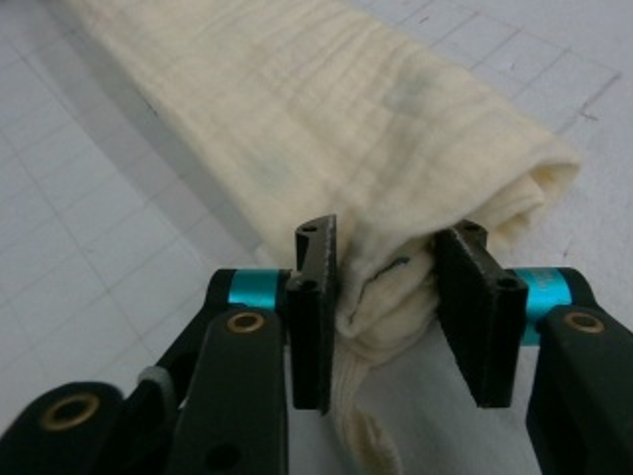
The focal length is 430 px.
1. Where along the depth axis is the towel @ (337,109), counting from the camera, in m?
I'd say 0.113 m.
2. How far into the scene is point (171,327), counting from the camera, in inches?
It's roughly 4.6 in from the lens.
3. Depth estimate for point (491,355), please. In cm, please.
It's about 6.8 cm away.
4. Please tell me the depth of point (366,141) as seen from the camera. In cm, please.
Estimated at 10.3 cm.
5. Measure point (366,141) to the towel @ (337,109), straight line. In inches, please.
My estimate is 0.6 in.
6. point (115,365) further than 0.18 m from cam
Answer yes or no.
no
